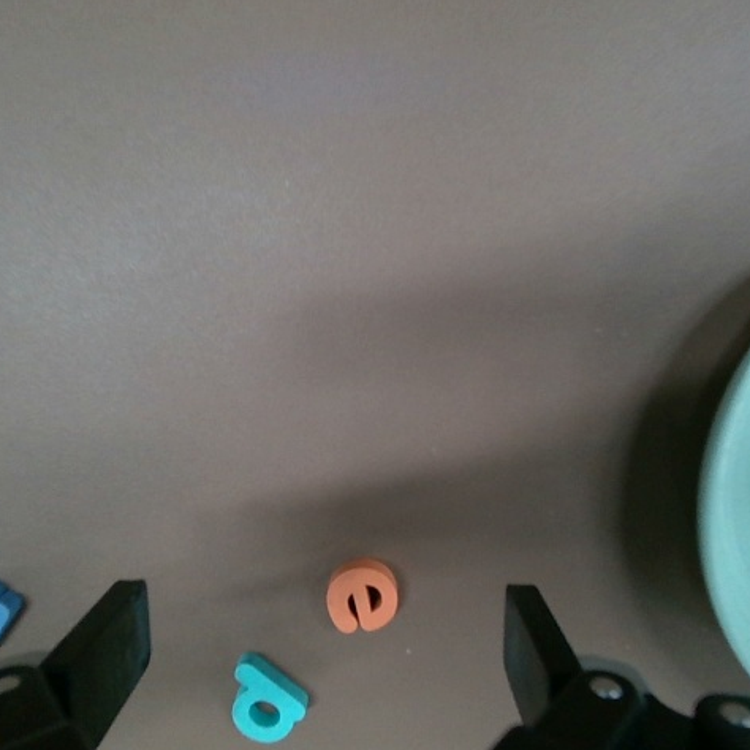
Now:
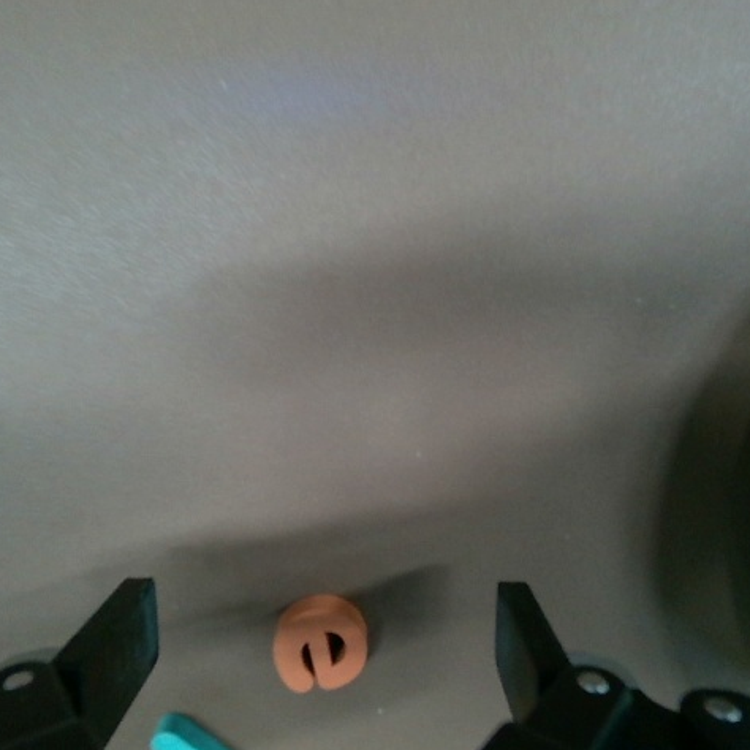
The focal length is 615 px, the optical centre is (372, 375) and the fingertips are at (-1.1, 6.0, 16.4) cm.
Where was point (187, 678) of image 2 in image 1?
[259, 621]
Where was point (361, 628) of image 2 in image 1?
[393, 583]
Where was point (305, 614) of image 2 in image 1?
[349, 570]
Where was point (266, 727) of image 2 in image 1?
[321, 661]
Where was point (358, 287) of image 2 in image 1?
[375, 315]
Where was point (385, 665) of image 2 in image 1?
[412, 613]
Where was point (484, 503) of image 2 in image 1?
[486, 487]
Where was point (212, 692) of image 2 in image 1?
[280, 633]
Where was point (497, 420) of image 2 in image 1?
[494, 422]
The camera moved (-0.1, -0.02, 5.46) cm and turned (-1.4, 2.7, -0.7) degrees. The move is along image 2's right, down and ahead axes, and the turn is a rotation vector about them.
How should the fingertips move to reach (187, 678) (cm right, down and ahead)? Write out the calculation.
Match in image 1: (259, 621)
Lens distortion: small
With the camera's turn undone = (259, 621) rotated by (1.4, -2.7, 0.7) degrees = (227, 604)
Parallax in y = 604 - 678 = -74 px
Pixels from centre = 604 - 375 = 229 px
Depth = (focal length * move down - pixels from centre * move ahead) / parallax = (615 * (-0.02) - 229 * 5.46) / (-74) = (-12.3 - 1250.34) / (-74) = -1262.64 / (-74) = 17.1 cm
Right of the camera ≈ -5.2 cm
Down from the camera ≈ 8.6 cm
Offset = (right, down, depth) - fingertips = (-5.2, 8.6, 17.1) - (-1.1, 6.0, 16.4) = (-4.1, 2.6, 0.7) cm
If I closed now, would that point be between the fingertips? no
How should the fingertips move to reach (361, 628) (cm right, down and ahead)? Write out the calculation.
Match in image 1: (393, 583)
Lens distortion: small
With the camera's turn undone = (393, 583) rotated by (1.4, -2.7, 0.7) degrees = (362, 566)
Parallax in y = 566 - 628 = -62 px
Pixels from centre = 566 - 375 = 191 px
Depth = (focal length * move down - pixels from centre * move ahead) / parallax = (615 * (-0.02) - 191 * 5.46) / (-62) = (-12.3 - 1042.86) / (-62) = -1055.16 / (-62) = 17.0 cm
Right of the camera = (x - centre x) * depth / focal length = (361 - 372) * 17.0 / 615 = -0.3 cm
Down from the camera = (y - centre y) * depth / focal length = (628 - 375) * 17.0 / 615 = 7.0 cm
Offset = (right, down, depth) - fingertips = (-0.3, 7.0, 17.0) - (-1.1, 6.0, 16.4) = (0.8, 1.0, 0.6) cm
If I closed now, would that point be between the fingertips? maybe
